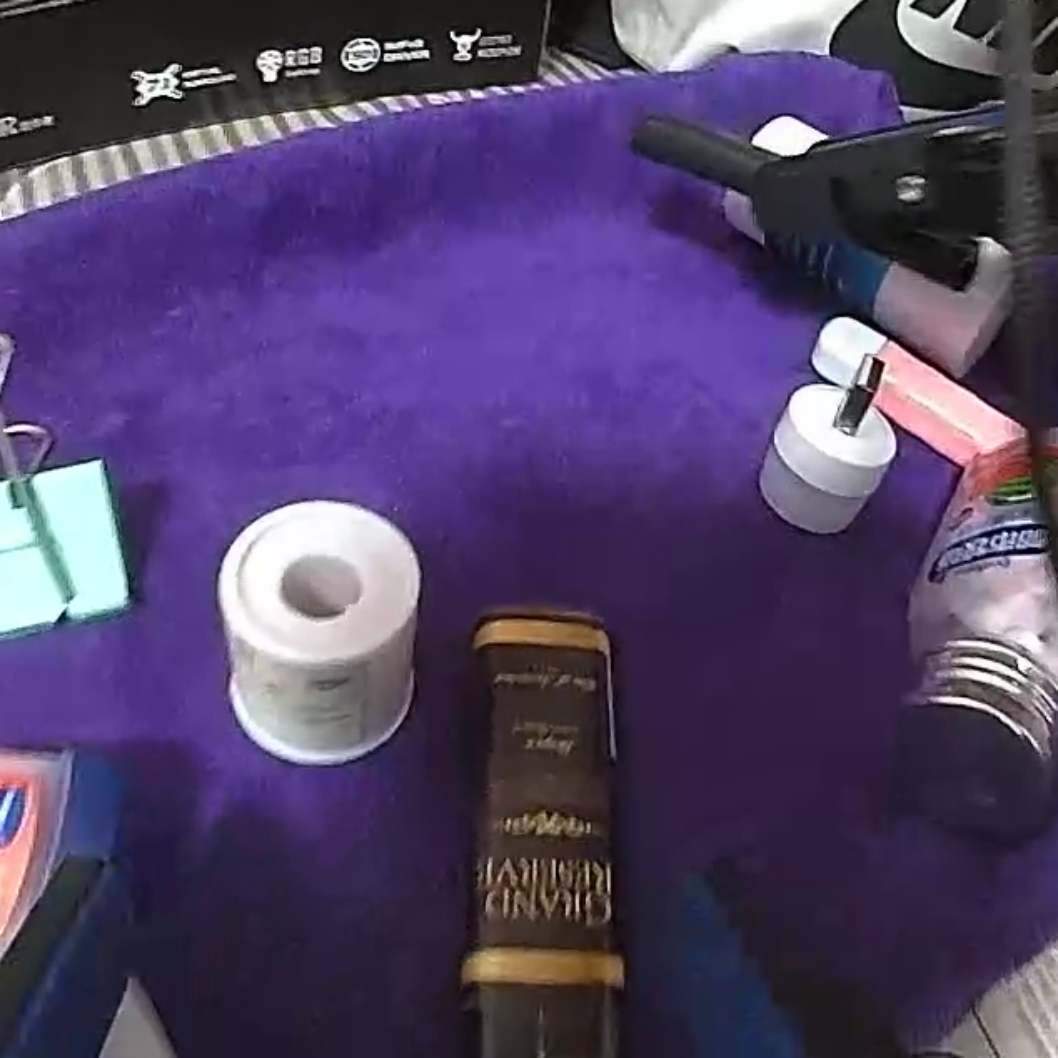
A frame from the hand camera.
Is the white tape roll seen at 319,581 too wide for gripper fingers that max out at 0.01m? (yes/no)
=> yes
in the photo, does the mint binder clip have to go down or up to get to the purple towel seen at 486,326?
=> up
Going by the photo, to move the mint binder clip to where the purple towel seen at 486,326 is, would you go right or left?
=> right
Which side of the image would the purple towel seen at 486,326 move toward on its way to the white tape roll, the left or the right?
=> left
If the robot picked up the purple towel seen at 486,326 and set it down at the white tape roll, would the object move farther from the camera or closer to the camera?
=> closer
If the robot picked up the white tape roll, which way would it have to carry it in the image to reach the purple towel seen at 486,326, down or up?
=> up
